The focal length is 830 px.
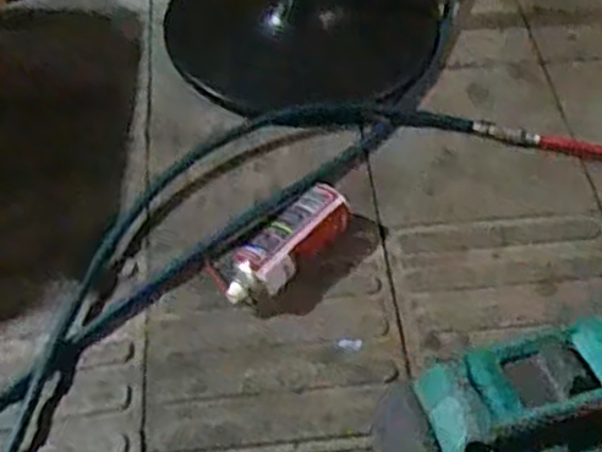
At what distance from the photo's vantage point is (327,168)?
43.79 inches

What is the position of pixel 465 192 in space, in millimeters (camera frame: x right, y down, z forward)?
(220, -44, 1105)

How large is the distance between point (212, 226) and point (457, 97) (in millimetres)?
414

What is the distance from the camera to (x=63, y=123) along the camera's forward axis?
1288mm

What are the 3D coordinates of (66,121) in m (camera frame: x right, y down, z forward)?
(-0.360, -0.160, 1.293)

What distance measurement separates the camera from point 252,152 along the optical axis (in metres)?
1.12

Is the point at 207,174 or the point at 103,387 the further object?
the point at 207,174

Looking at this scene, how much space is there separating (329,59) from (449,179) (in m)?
0.27

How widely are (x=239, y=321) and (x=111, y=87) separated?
0.57 m

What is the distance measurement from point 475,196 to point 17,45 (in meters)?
0.67

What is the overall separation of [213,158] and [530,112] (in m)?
0.46

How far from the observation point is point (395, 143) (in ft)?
3.78

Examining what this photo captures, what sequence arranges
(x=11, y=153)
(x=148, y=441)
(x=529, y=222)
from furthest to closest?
1. (x=11, y=153)
2. (x=529, y=222)
3. (x=148, y=441)

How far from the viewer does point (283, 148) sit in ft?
3.71

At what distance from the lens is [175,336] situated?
959 mm

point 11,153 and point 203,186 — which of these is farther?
point 11,153

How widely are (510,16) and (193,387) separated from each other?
2.595 feet

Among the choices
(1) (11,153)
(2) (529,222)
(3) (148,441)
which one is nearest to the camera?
(3) (148,441)

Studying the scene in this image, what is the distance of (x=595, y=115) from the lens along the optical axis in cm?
116.6

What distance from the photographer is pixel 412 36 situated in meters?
1.28

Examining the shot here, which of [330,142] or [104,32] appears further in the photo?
[104,32]

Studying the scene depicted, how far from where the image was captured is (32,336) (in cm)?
99.1

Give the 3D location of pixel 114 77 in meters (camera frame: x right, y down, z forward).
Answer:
(-0.301, -0.239, 1.357)
